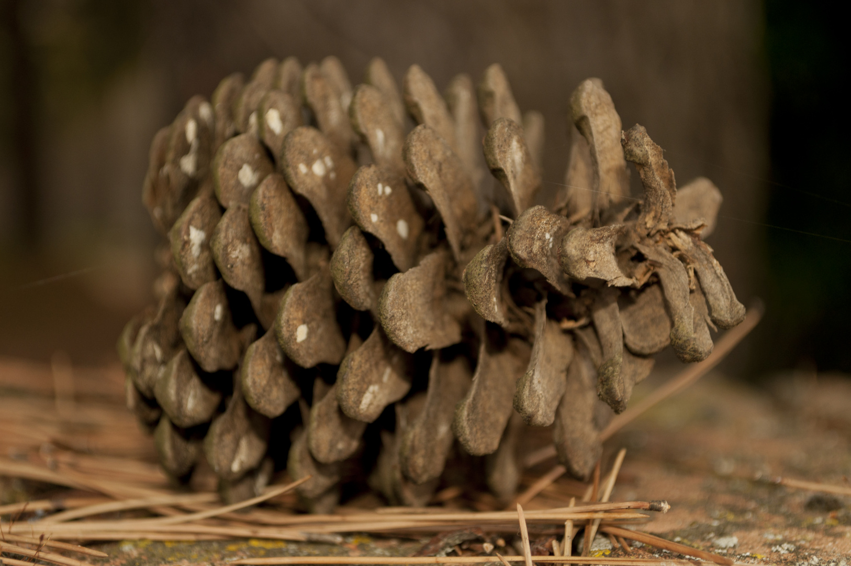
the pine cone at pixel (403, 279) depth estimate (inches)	4.8
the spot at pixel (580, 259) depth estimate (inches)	4.5
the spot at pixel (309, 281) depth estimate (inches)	5.2
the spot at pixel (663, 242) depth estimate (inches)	5.0
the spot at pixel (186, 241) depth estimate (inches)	5.2
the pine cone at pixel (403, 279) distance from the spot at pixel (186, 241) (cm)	3.5
